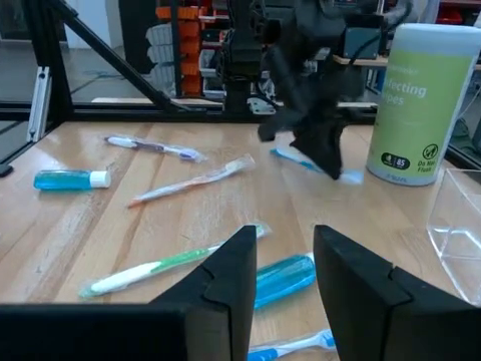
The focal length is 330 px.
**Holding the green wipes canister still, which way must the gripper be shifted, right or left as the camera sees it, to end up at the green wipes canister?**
right

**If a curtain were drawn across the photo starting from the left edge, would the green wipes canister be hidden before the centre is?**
no

